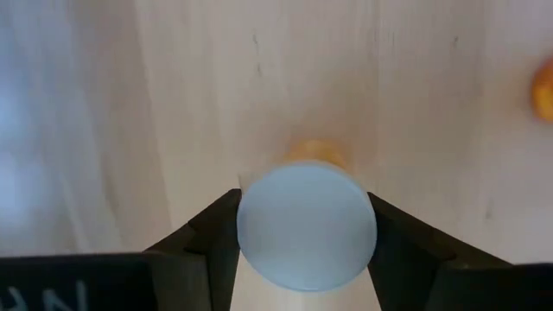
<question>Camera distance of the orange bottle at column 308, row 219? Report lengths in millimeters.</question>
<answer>The camera is 83 mm from the orange bottle at column 308, row 219.</answer>
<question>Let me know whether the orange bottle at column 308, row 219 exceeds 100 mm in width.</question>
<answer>No</answer>
